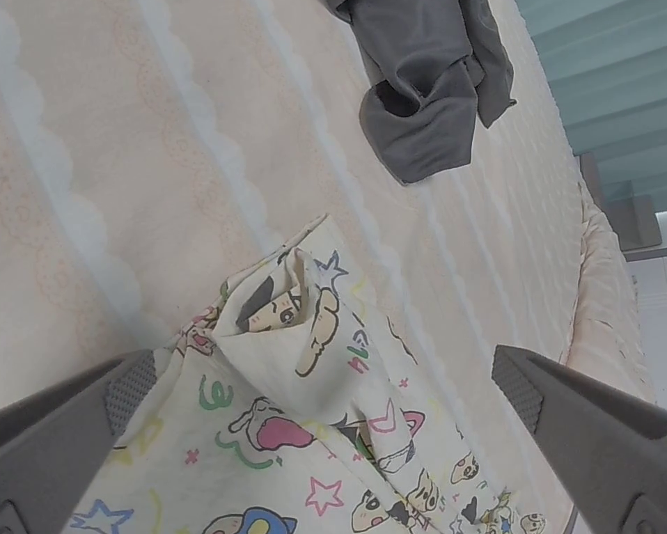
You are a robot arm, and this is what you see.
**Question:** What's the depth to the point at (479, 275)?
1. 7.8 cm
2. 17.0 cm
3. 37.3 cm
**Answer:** 3

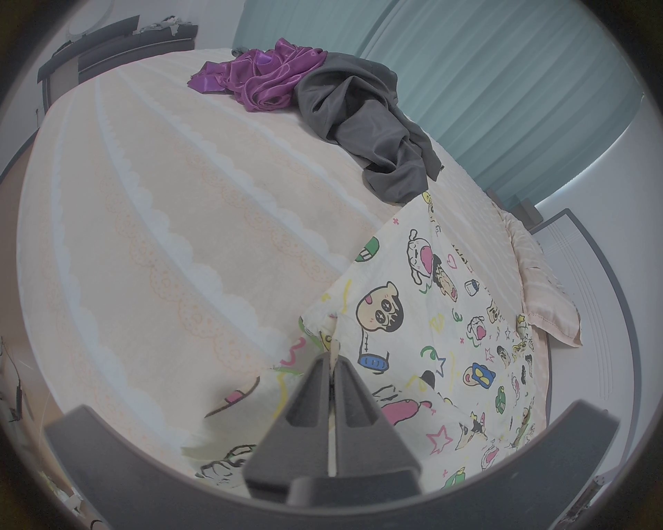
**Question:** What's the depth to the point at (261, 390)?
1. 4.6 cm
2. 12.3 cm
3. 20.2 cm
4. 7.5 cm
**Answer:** 4

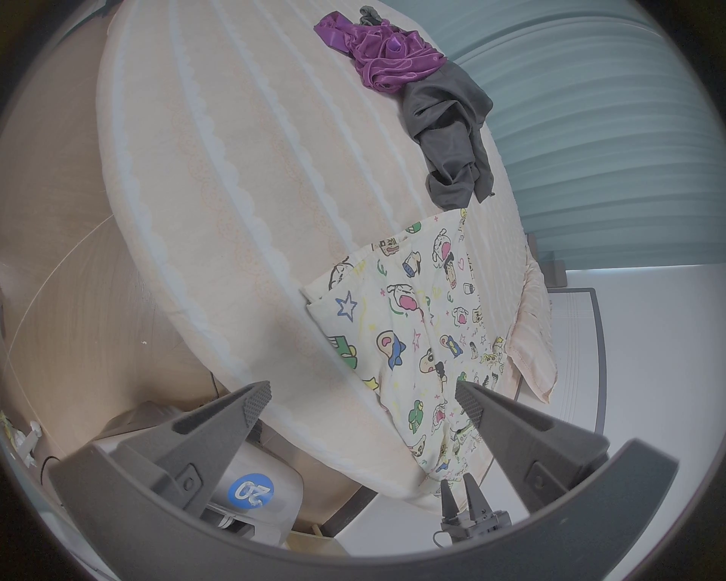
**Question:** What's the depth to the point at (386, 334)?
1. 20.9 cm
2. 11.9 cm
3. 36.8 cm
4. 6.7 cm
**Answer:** 1

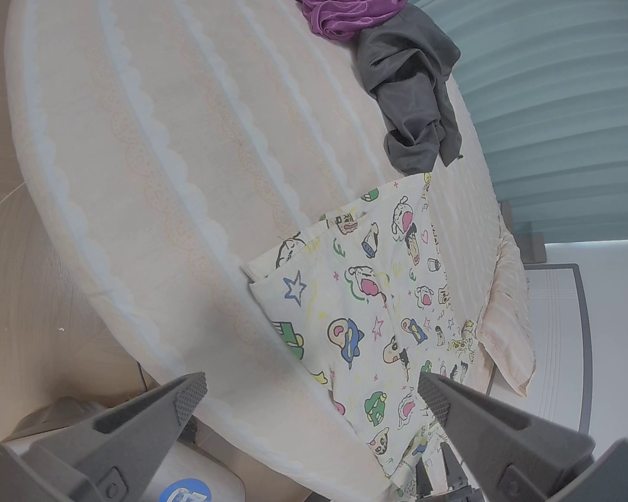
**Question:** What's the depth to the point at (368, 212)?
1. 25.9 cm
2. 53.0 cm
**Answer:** 1

